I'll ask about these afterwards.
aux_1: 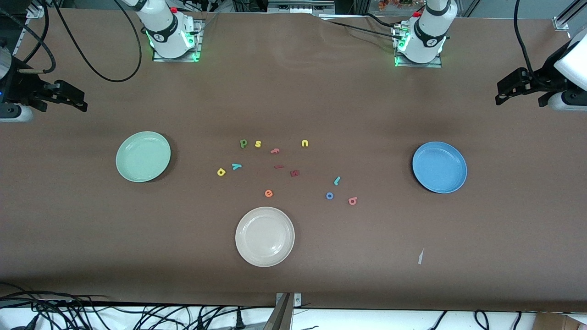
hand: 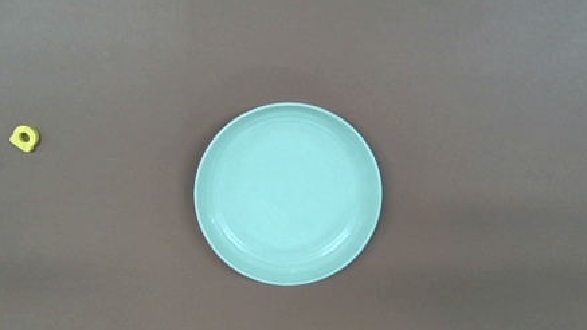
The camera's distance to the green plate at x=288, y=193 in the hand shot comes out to fifty-seven centimetres.
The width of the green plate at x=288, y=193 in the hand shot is twenty centimetres.
